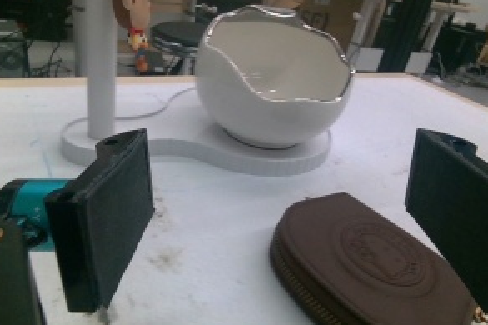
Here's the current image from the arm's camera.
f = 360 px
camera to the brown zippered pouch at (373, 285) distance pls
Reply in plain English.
From where the picture was taken, the brown zippered pouch at (373, 285) is about 18.1 cm away.
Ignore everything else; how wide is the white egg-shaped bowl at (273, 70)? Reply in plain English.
The physical width of the white egg-shaped bowl at (273, 70) comes out to 12.8 cm.
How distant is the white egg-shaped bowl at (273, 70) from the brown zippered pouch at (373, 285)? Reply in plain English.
As the crow flies, the brown zippered pouch at (373, 285) to the white egg-shaped bowl at (273, 70) is 23.6 cm.
